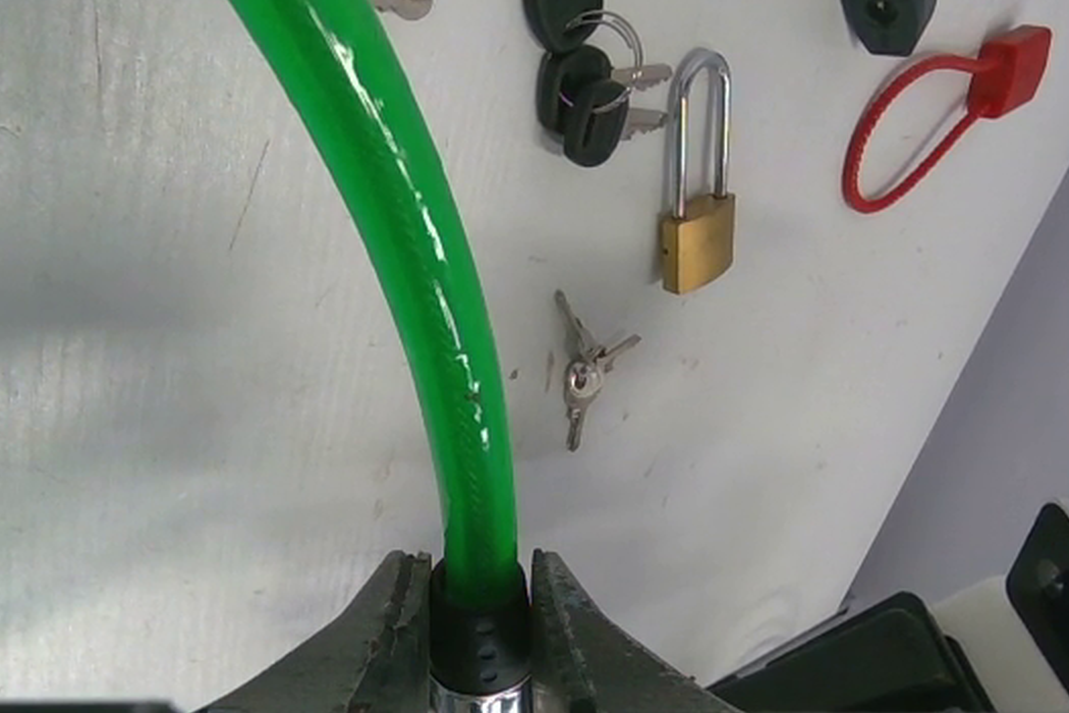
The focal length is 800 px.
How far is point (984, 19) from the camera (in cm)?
35.6
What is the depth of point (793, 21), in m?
0.263
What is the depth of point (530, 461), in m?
0.281
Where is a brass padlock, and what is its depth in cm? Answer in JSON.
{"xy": [699, 225], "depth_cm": 26.2}
